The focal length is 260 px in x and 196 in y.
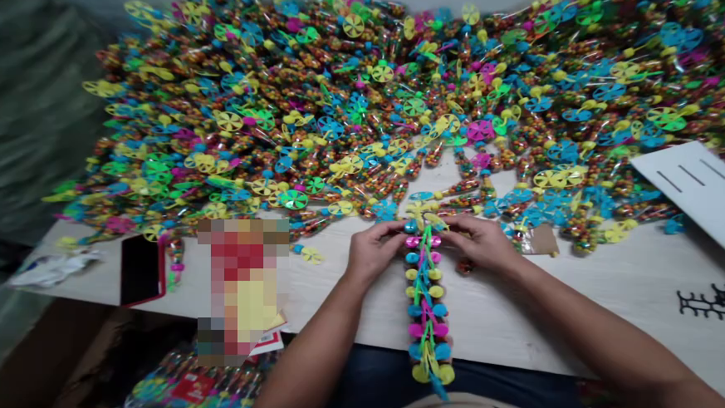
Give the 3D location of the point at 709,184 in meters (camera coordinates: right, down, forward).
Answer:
(0.513, -0.041, 0.328)

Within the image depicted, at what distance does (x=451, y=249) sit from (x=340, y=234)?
0.191 m

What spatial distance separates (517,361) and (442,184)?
35.8 cm

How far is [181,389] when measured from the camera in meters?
0.659

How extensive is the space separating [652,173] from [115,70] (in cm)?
104.7

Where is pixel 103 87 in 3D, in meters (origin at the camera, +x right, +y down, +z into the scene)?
(-0.512, -0.308, 0.629)

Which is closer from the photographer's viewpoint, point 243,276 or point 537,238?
point 537,238

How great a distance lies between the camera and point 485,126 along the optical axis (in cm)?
45.4

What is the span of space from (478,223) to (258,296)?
450mm

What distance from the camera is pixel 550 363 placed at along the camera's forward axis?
29.5 cm

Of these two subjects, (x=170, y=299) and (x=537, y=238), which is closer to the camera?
(x=537, y=238)

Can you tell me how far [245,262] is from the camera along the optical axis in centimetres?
53.3

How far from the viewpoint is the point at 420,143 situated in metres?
0.507

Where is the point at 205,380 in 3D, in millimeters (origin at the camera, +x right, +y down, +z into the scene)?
(-372, 562, 650)

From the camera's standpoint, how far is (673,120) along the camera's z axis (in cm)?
36.8

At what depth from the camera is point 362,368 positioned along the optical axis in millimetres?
381

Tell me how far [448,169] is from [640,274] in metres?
0.360

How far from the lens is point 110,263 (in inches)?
22.24

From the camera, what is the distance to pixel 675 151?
0.363 metres

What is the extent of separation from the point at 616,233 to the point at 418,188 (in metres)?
0.317
